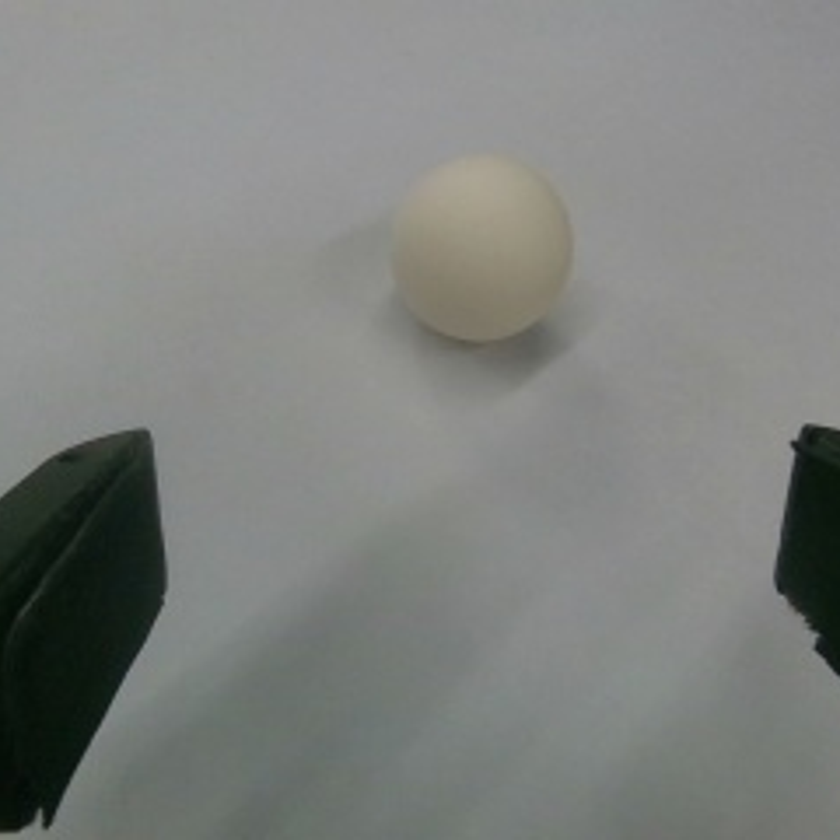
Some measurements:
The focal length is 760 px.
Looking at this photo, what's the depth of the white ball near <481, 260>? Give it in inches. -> 6.0in
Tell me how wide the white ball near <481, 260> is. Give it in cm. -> 3.7cm
